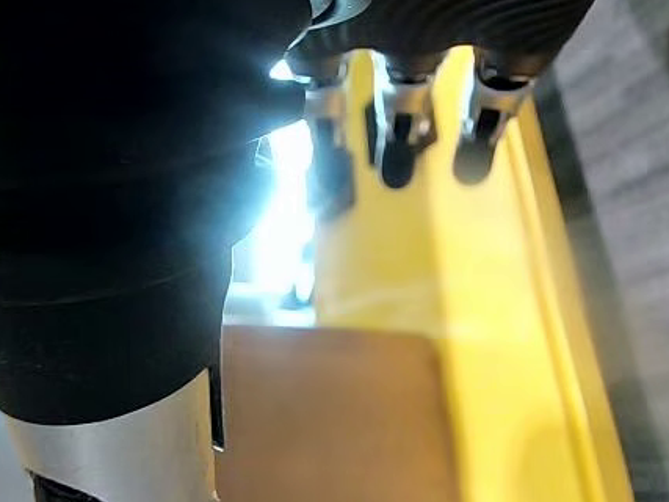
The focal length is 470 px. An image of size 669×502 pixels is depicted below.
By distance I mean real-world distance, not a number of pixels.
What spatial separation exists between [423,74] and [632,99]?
1.953ft

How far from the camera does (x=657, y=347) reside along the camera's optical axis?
54.5 centimetres

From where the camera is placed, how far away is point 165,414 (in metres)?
0.07

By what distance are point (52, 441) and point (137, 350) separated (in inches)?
0.76

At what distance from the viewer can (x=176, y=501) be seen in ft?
0.27

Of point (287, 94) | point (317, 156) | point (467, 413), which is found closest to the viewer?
point (287, 94)

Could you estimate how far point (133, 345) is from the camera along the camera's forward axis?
6.4cm

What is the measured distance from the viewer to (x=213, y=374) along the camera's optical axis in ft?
0.27

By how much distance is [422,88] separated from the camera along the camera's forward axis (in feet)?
0.47

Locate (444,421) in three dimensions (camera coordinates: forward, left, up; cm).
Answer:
(59.7, -13.6, -21.0)

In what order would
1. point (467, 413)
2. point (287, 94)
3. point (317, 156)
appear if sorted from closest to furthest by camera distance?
point (287, 94) < point (317, 156) < point (467, 413)

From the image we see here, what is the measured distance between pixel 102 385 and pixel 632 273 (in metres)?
0.64

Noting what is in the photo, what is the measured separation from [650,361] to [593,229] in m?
0.17

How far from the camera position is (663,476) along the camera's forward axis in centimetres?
52.9

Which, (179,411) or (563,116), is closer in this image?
(179,411)

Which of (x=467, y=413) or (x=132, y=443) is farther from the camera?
(x=467, y=413)

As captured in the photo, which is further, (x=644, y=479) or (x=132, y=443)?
(x=644, y=479)

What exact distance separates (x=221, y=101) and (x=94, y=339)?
1.35 inches

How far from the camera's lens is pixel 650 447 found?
54.1 cm

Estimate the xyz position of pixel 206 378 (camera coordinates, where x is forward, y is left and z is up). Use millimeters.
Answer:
(79, 21, -21)

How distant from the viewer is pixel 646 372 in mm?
553

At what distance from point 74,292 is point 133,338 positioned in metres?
0.01

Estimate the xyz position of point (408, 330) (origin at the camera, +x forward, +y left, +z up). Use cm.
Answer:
(61.0, -9.5, -10.1)
